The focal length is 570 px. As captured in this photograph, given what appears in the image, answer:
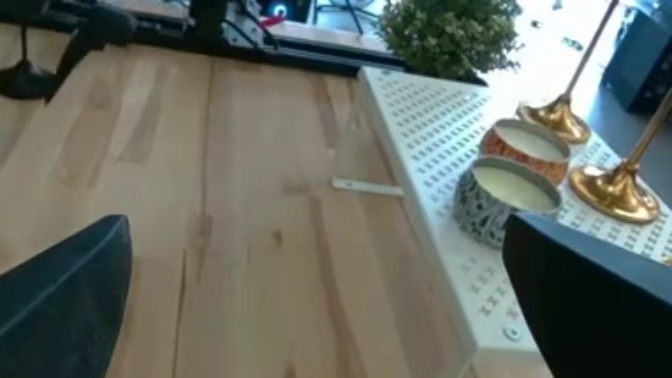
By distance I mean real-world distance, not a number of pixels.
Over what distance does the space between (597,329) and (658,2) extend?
4.078 metres

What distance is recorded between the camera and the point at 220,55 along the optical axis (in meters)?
0.792

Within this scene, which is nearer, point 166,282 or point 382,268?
point 166,282

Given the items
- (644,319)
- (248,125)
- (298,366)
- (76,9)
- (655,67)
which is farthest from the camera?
(655,67)

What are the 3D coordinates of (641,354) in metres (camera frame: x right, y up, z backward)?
(0.039, -0.021, -0.080)

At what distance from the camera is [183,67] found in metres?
0.738

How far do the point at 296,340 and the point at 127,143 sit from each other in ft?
0.924

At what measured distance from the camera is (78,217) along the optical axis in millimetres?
474

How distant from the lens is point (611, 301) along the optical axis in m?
0.084

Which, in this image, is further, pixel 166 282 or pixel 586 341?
pixel 166 282

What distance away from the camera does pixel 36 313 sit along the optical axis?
0.068 m

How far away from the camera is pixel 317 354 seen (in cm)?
43.6

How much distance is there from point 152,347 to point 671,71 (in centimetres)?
355.1

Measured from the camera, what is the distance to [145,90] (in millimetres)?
665

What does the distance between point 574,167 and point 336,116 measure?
1.095ft

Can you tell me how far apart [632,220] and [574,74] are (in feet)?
0.504

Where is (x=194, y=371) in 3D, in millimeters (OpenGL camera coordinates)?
(-98, -125, -393)

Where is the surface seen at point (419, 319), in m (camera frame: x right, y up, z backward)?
(0.067, -0.107, -0.493)

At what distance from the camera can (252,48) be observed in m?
0.795

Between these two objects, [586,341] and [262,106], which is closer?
[586,341]

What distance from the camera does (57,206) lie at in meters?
0.476

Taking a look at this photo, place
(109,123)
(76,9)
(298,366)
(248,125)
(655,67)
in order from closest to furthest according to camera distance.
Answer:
(298,366), (109,123), (248,125), (76,9), (655,67)

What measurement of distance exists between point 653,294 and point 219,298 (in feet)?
1.320
